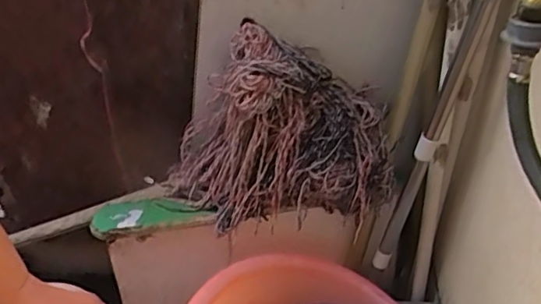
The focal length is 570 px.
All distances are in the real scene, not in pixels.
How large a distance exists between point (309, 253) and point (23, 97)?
0.57 meters

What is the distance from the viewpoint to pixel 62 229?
1.07m

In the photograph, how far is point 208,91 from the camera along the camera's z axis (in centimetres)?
84.2

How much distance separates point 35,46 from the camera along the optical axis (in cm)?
93.2

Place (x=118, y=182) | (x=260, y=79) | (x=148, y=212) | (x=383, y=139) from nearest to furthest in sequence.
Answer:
(x=260, y=79) < (x=383, y=139) < (x=148, y=212) < (x=118, y=182)

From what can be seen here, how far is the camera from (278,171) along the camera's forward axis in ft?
2.73

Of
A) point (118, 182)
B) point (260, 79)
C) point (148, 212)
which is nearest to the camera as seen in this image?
point (260, 79)

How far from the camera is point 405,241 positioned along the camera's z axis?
1008 mm

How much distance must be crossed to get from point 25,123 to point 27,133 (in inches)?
0.95

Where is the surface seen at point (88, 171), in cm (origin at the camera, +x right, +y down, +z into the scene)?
(-35.4, 3.9, 109.8)

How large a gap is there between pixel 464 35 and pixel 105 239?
64.3 cm

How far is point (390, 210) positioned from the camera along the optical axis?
92.3cm

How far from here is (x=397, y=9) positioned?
0.82 meters

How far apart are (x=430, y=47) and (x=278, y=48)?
20.7 cm

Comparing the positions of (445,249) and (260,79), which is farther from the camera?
(445,249)

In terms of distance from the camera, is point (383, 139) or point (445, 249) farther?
point (445, 249)

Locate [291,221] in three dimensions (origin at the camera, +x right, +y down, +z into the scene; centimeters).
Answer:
(3.6, 11.7, 94.4)

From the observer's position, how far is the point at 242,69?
2.523 feet

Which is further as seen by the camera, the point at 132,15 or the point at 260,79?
the point at 132,15

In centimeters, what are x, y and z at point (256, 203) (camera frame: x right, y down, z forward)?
(-2.1, 8.0, 87.6)

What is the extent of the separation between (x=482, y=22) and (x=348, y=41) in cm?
23.1

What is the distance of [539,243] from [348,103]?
12.07 inches

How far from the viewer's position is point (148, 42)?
3.069ft
